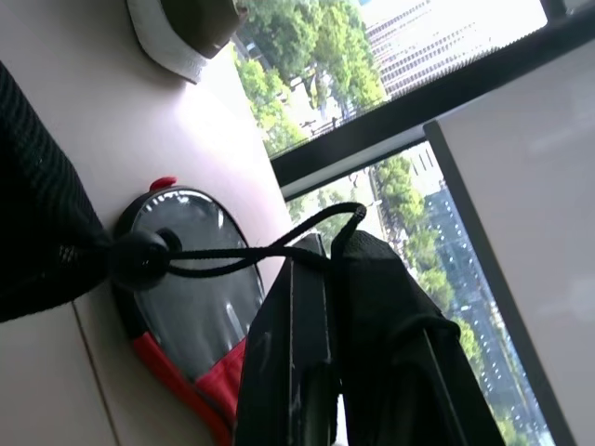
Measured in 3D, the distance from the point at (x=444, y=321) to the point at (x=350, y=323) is 1.6 cm.
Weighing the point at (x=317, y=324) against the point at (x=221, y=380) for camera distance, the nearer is the point at (x=317, y=324).
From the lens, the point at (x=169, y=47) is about 38.5 cm away.
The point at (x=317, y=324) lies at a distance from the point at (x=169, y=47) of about 40.3 cm.
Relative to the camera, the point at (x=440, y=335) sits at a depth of 6.1 cm.
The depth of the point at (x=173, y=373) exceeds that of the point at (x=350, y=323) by 17.3 cm.
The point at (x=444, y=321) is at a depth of 6.2 cm.
